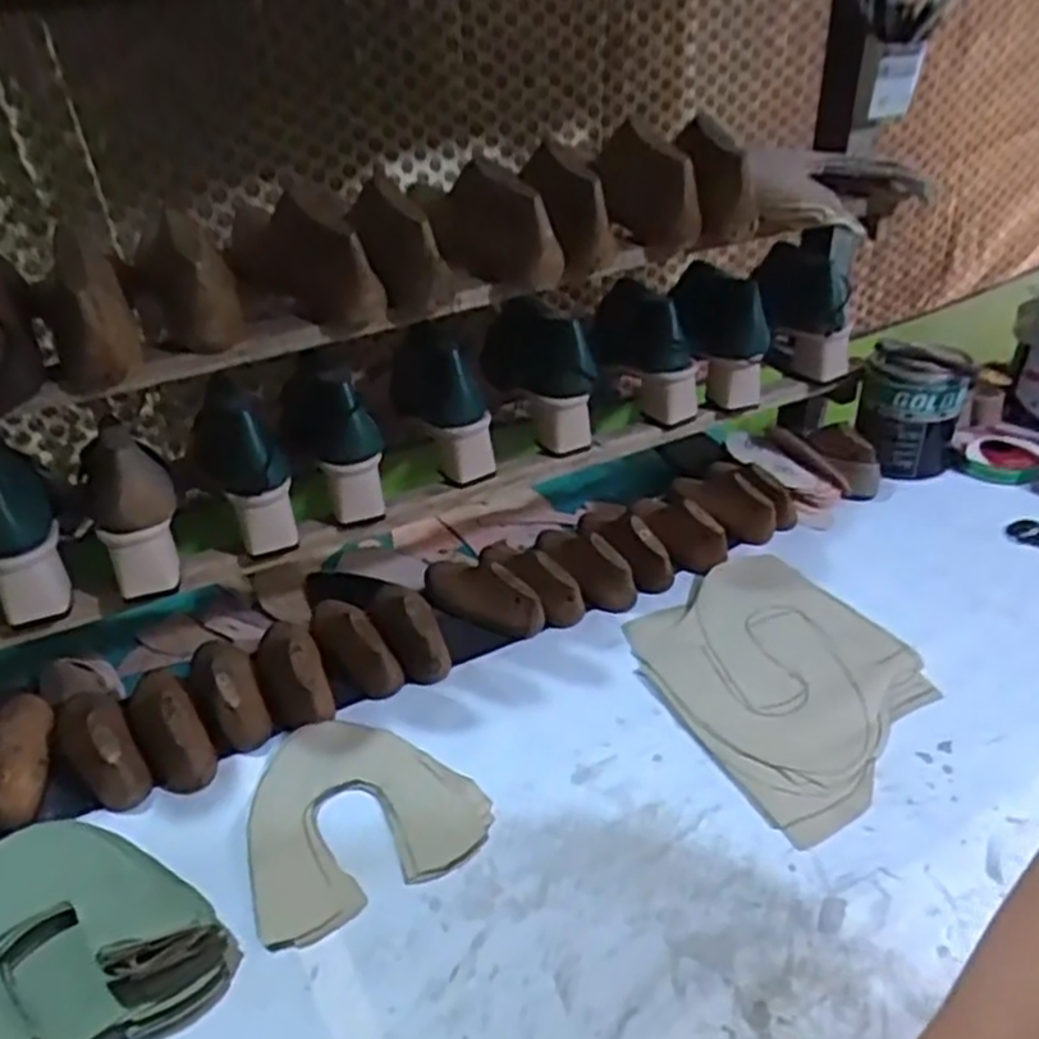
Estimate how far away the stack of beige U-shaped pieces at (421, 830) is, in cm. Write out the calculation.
Edges: (247, 827), (490, 827)
Actual size ≈ 18.3 cm
Size in pixels = 490 - 247 = 243 px
Focal length ≈ 870 px
Depth = focal length * actual size / size in pixels = 870 * 18.3 / 243 = 65.5 cm
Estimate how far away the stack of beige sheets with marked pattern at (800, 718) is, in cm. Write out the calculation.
Edges: (642, 616), (835, 833)
Actual size ≈ 25.2 cm
Size in pixels = sqrt((835 - 642)^2 + (833 - 616)^2) = 290 px
Depth = focal length * actual size / size in pixels = 870 * 25.2 / 290 = 75.6 cm
